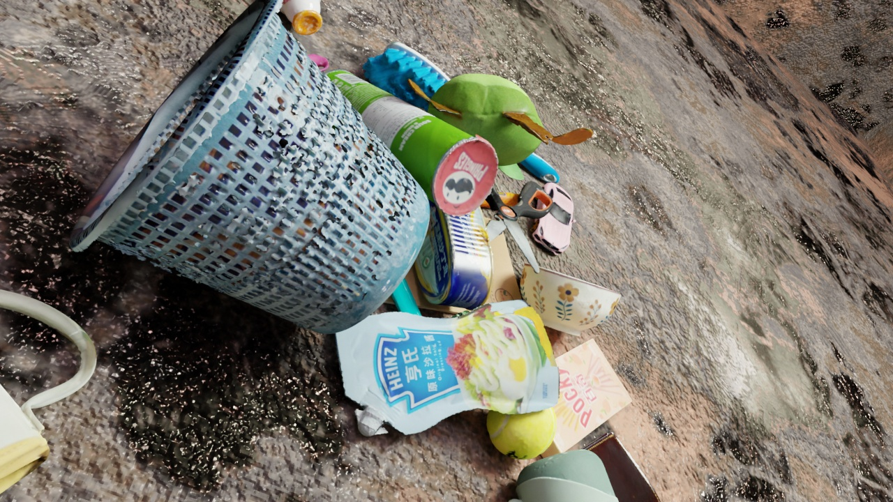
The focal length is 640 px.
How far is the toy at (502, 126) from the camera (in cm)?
70.4
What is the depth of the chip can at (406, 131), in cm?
62.3
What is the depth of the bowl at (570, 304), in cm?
72.7
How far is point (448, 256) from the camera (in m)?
0.634
